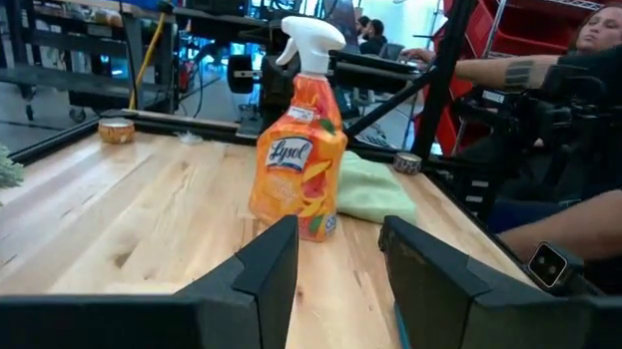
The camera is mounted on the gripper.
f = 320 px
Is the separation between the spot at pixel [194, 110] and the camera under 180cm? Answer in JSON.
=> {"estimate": false}
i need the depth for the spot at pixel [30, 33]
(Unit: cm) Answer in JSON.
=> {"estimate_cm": 263.3}
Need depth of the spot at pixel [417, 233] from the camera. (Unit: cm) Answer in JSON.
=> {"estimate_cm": 9.0}
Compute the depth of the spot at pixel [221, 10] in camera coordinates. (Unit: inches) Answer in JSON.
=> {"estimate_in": 37.2}
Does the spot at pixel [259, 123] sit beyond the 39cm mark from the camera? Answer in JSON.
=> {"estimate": true}
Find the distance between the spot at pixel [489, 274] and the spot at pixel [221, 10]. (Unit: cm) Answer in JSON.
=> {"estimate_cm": 105.6}
